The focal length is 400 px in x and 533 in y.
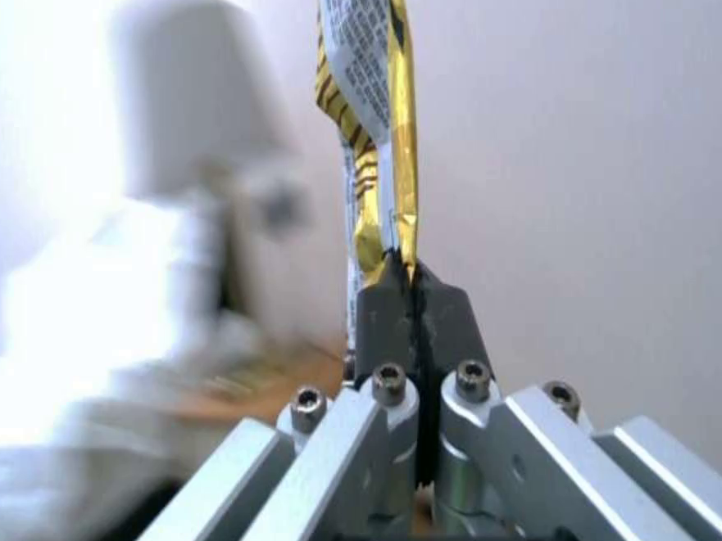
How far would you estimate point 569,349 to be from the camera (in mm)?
778

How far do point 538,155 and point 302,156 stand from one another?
604 mm

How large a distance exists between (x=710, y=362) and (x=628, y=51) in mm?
415

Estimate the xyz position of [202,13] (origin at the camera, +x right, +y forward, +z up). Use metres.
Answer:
(-0.302, 0.766, 0.367)

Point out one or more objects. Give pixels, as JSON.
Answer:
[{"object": "yellow-brown snack wrapper", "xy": [377, 130]}]

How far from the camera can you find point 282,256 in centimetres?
120.0

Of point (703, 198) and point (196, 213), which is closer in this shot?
point (703, 198)

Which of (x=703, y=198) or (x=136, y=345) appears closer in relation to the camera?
(x=703, y=198)

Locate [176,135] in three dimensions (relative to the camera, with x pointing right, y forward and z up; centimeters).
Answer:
(-34.1, 74.4, 18.8)

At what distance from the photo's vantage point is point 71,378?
2.561 ft

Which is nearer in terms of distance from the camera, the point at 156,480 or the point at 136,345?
the point at 156,480

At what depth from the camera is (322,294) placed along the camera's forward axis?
1.133 m

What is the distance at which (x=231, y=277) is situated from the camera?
48.50 inches

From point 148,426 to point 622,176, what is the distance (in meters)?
0.987

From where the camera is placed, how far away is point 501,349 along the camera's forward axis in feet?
2.812

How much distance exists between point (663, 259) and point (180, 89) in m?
0.887

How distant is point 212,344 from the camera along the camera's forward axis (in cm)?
112.1

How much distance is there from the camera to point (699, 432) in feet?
2.216
